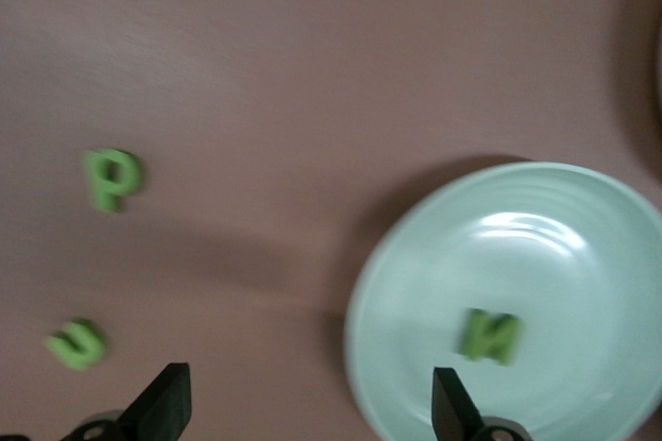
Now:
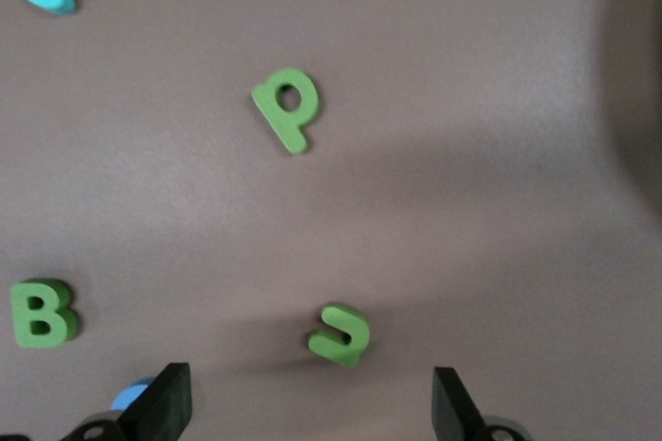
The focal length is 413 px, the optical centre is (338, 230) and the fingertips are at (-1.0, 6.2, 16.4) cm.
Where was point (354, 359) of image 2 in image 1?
[85, 366]
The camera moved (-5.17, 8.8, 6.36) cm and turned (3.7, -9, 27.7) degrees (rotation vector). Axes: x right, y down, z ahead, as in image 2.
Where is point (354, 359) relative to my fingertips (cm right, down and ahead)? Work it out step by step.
Same point in image 1: (85, 366)
Lens distortion: small
With the camera's turn undone = (85, 366) rotated by (-3.7, 9, -27.7) degrees = (251, 470)
Shift in y = 470 - 359 = 111 px
Pixels from centre = 470 - 230 = 240 px
Depth = (focal length * move down - pixels from centre * move ahead) / shift = (413 * 8.8 - 240 * 6.36) / 111 = (3634.4 - 1526.4) / 111 = 2108 / 111 = 19.0 cm
Right of the camera = (x - centre x) * depth / focal length = (354 - 338) * 19.0 / 413 = 0.7 cm
Down from the camera = (y - centre y) * depth / focal length = (359 - 230) * 19.0 / 413 = 5.9 cm
From the fingertips = (right, down, depth) - fingertips = (0.7, 5.9, 19.0) - (-1.0, 6.2, 16.4) = (1.7, -0.3, 2.6) cm
Would the fingertips close on that exact spot? no
